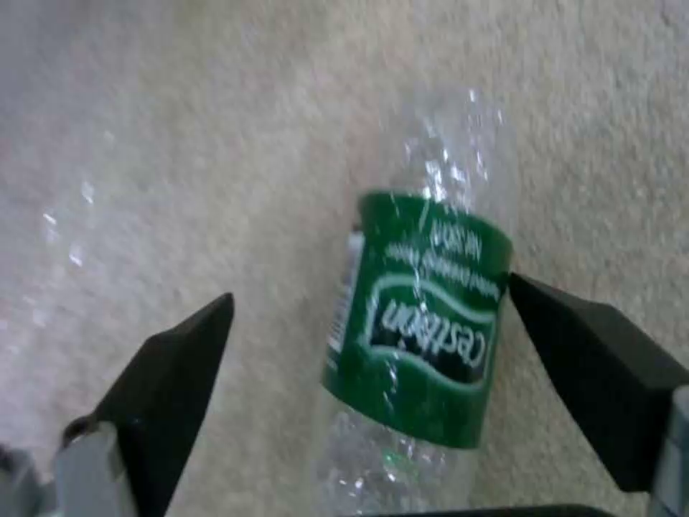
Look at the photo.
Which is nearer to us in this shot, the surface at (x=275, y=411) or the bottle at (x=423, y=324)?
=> The bottle at (x=423, y=324)
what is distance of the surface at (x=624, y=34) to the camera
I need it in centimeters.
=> 16.4 centimeters
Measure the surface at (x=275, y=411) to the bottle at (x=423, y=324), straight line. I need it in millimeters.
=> 95 millimeters
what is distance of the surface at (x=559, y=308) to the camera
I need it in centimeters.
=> 10.2 centimeters
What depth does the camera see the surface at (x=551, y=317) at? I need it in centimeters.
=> 10.6 centimeters
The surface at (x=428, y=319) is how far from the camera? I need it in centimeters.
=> 10.9 centimeters
